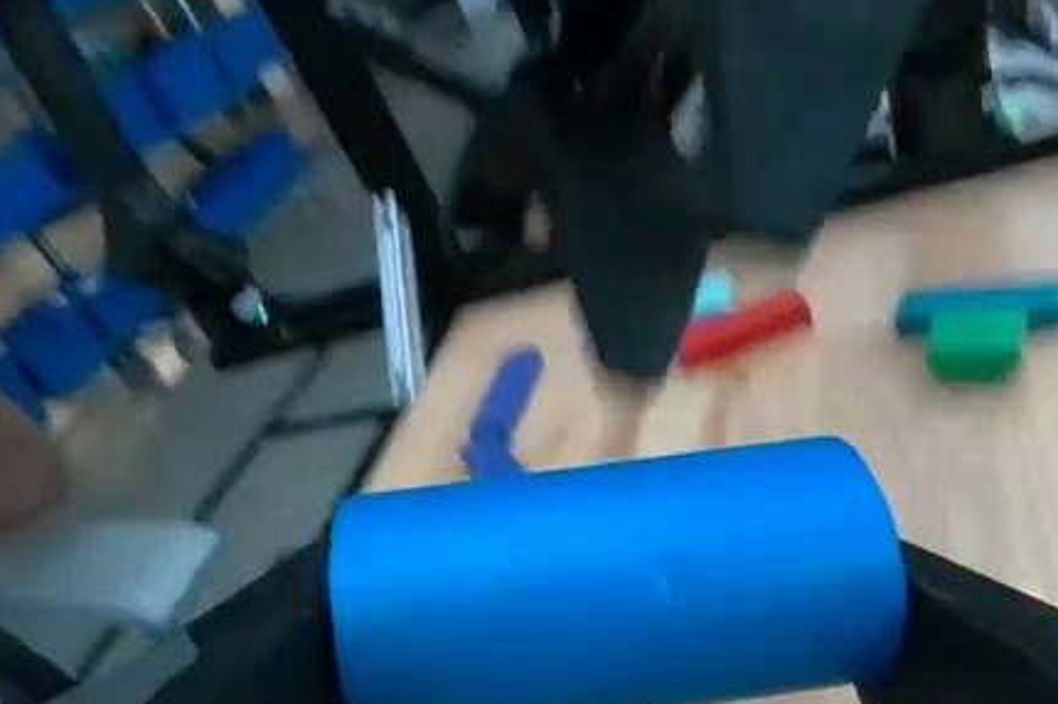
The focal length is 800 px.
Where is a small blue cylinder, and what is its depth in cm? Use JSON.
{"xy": [685, 579], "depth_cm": 8.1}
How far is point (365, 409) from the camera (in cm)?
57.9
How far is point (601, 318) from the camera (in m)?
0.144
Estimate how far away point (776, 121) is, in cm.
10.5
